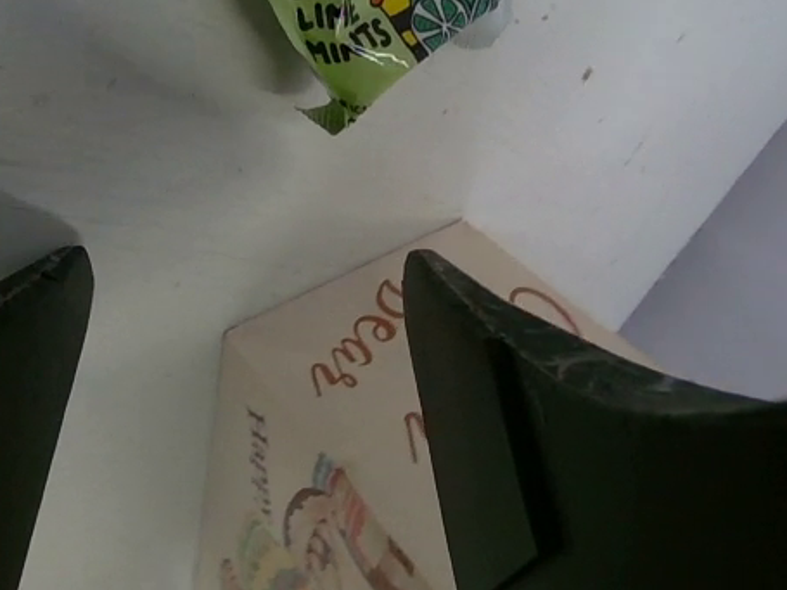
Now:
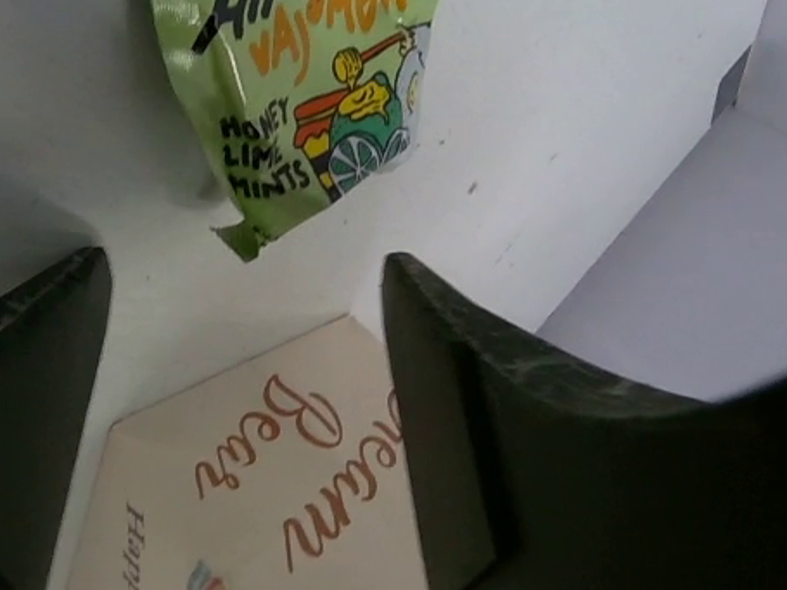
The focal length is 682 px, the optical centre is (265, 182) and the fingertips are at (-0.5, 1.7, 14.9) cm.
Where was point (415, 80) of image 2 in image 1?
out of view
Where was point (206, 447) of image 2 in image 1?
[321, 349]
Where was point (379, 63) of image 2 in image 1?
out of view
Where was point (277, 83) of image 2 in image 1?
out of view
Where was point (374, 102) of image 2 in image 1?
out of view
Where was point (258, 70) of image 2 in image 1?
out of view
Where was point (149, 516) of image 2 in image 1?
[269, 417]
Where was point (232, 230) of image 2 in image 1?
[320, 110]
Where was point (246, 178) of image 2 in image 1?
[323, 41]
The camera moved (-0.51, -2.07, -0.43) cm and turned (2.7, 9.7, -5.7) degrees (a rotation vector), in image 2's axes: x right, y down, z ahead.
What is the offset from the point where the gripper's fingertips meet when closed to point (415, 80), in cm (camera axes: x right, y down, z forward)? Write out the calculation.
Same point in image 1: out of view, so can't triangulate
Estimated depth ≈ 17.0 cm
Right of the camera = (x - centre x) * depth / focal length = (415 - 265) * 17.0 / 682 = 3.7 cm
Down from the camera = (y - centre y) * depth / focal length = (80 - 182) * 17.0 / 682 = -2.5 cm
Offset = (right, down, depth) - fingertips = (3.7, -2.5, 17.0) - (-0.5, 1.7, 14.9) = (4.2, -4.2, 2.1) cm
Between the fingers? no
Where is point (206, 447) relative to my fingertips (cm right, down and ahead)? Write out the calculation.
Same point in image 1: (321, 349)
Lens distortion: small
With the camera's turn undone = (321, 349) rotated by (-2.7, -9.7, 5.7) degrees = (187, 383)
Shift in y = 383 - 447 = -64 px
Pixels from centre = 383 - 182 = 201 px
Depth = (focal length * move down - pixels from centre * move ahead) / shift = (682 * (-2.07) - 201 * (-0.43)) / (-64) = (-1411.74 - (-86.43)) / (-64) = -1325.31 / (-64) = 20.7 cm
Right of the camera = (x - centre x) * depth / focal length = (206 - 265) * 20.7 / 682 = -1.8 cm
Down from the camera = (y - centre y) * depth / focal length = (447 - 182) * 20.7 / 682 = 8.0 cm
Offset = (right, down, depth) - fingertips = (-1.8, 8.0, 20.7) - (-0.5, 1.7, 14.9) = (-1.3, 6.3, 5.8) cm
Between the fingers? no
